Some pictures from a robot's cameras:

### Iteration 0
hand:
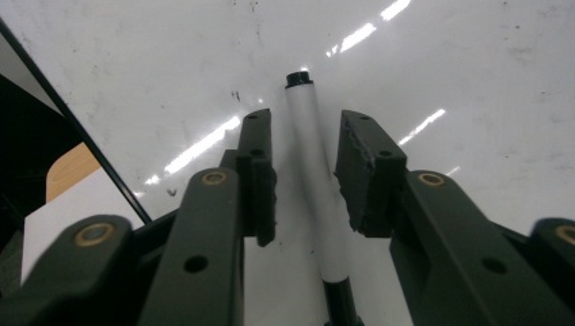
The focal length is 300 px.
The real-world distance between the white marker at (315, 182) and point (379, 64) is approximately five centimetres.
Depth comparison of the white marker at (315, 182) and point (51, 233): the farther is point (51, 233).
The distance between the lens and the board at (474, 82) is twelve centimetres.
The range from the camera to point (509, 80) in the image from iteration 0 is twelve centimetres.

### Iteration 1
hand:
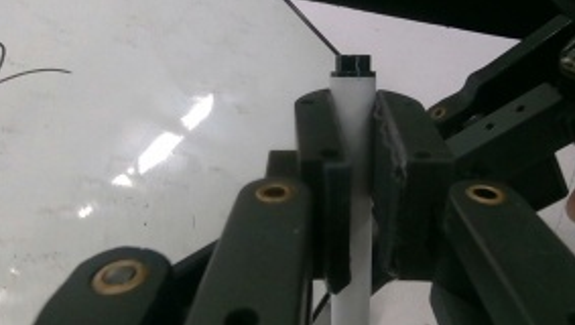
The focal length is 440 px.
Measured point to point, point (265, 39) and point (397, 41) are twenty-two centimetres apart.

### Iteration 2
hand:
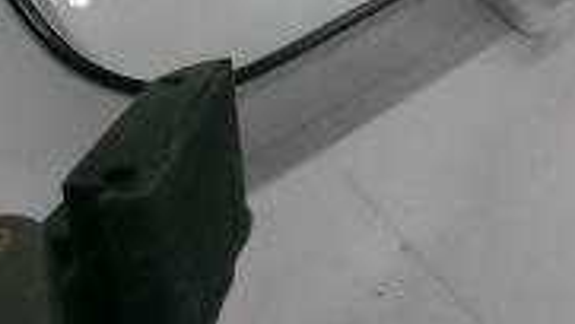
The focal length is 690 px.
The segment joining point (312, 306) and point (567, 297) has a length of six centimetres.
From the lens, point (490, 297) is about fifteen centimetres away.

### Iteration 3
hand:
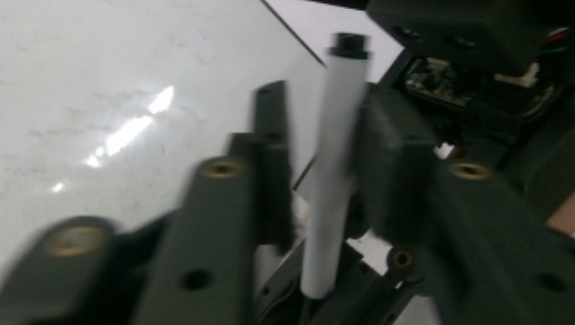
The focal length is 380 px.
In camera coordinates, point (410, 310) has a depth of twenty-two centimetres.
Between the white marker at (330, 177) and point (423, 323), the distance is fifteen centimetres.
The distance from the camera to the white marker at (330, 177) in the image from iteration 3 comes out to eleven centimetres.
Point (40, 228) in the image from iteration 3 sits seventeen centimetres from the camera.
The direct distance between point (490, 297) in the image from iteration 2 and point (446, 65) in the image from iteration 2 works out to seven centimetres.
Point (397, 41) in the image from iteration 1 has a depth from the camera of forty-three centimetres.
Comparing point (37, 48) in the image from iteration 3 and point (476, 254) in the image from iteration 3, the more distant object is point (37, 48) in the image from iteration 3.
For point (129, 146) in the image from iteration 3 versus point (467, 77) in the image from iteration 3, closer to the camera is point (467, 77) in the image from iteration 3.
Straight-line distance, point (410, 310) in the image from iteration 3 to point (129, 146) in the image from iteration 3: eighteen centimetres.
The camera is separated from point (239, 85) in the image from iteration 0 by eleven centimetres.
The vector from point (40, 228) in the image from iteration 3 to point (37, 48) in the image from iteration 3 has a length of nine centimetres.
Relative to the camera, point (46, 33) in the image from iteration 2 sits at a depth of fourteen centimetres.
